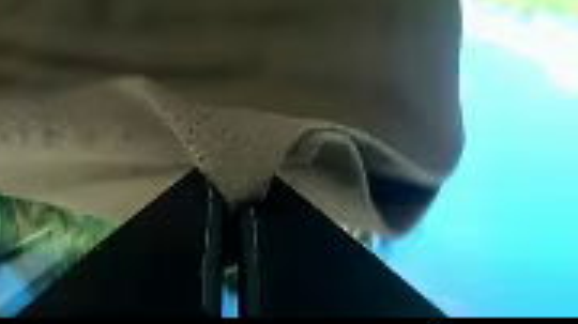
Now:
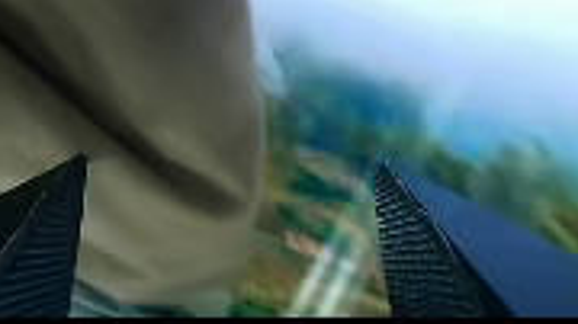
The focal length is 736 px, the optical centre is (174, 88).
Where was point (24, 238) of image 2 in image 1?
on the gripper
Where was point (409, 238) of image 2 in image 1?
moved
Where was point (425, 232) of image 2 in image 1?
on the gripper
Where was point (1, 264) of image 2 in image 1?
on the gripper
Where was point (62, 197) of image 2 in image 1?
moved
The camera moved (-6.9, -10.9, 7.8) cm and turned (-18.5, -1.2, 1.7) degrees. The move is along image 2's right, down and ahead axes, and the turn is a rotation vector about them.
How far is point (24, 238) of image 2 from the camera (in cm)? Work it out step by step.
Same point in image 1: it moves with the camera, so can't triangulate
Depth by eye ≈ 14.2 cm
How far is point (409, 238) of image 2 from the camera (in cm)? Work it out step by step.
Same point in image 1: it moved, so can't triangulate
Depth by eye ≈ 15.4 cm
